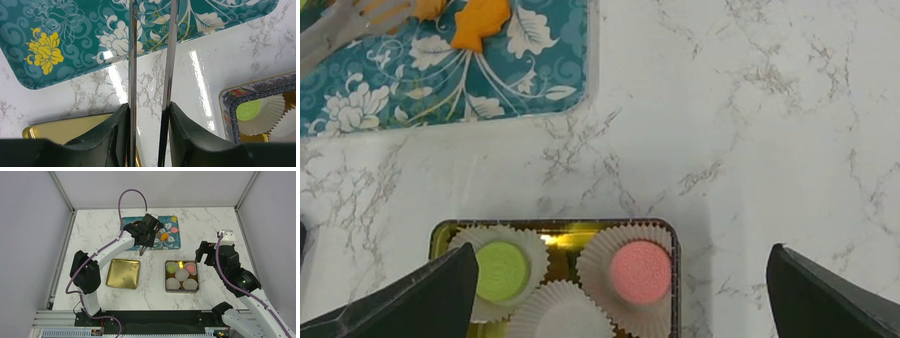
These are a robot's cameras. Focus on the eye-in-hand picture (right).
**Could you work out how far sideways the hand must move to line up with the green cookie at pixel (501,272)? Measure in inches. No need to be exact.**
To be in line with the green cookie at pixel (501,272), the fingertips should slide 3 in left.

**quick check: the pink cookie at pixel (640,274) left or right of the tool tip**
From the hand's current position, the pink cookie at pixel (640,274) is to the right.

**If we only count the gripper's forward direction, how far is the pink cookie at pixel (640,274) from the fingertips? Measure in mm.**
Depth-wise, along the approach, the pink cookie at pixel (640,274) lies in front of the fingers by 112 mm.

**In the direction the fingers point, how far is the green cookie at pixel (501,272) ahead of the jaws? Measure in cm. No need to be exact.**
Projected onto the approach axis, the distance from the fingertips to the green cookie at pixel (501,272) comes to 12 cm.

